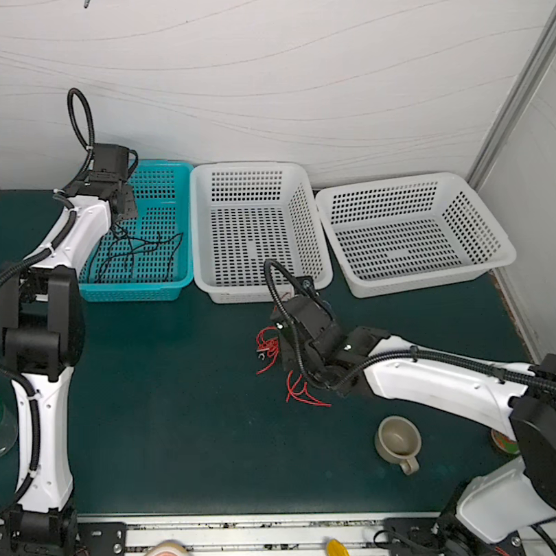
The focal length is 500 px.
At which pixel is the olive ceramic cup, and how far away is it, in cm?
(398, 439), 85.5 cm
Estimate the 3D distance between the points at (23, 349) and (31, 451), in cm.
13.6
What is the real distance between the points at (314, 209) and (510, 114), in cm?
47.0
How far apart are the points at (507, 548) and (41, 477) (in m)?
0.687
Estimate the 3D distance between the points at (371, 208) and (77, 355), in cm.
70.1
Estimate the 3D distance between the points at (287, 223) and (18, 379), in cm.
72.9
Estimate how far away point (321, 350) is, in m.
0.681
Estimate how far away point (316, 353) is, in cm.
67.7
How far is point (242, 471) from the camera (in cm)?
83.0
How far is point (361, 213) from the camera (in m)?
1.067
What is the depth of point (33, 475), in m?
0.634
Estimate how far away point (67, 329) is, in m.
0.592
